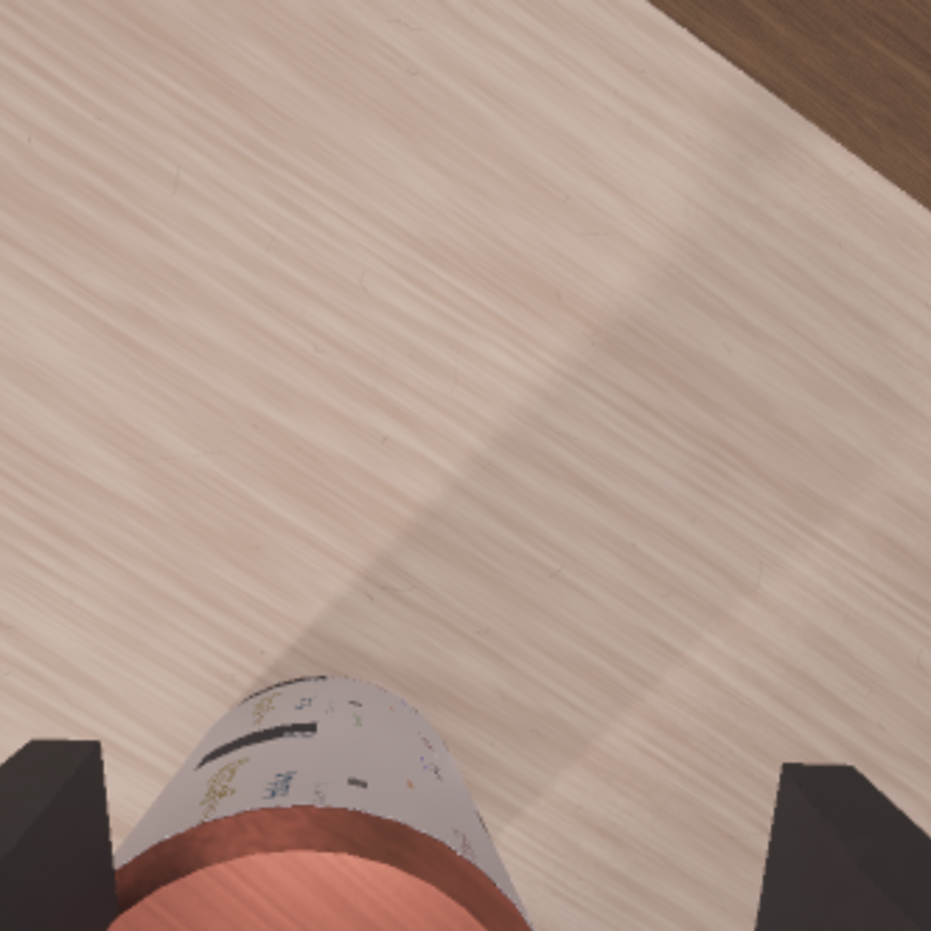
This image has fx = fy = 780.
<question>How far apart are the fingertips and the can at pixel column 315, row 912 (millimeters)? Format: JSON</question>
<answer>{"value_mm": 20}</answer>
